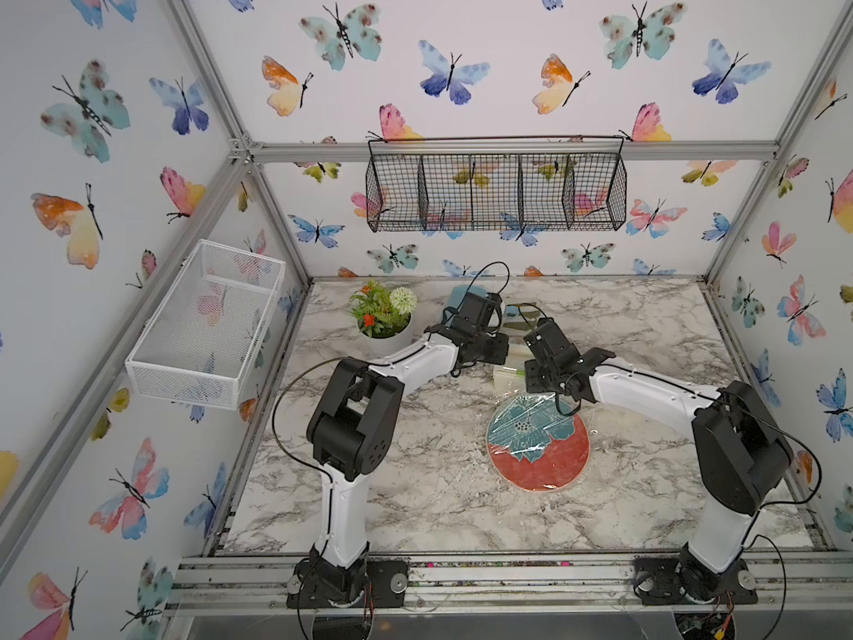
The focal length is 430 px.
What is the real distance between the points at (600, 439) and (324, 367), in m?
0.672
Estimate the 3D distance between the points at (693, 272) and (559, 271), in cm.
39.8
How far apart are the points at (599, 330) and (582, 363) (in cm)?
46.9
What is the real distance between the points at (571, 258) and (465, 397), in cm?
52.0
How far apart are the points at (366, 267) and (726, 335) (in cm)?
101.8
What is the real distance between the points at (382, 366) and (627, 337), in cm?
73.2
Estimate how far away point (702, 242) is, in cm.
117.2
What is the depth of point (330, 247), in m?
1.191
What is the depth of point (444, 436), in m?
0.933
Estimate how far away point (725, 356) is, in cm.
106.7
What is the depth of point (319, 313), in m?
1.156
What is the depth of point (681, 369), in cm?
104.5
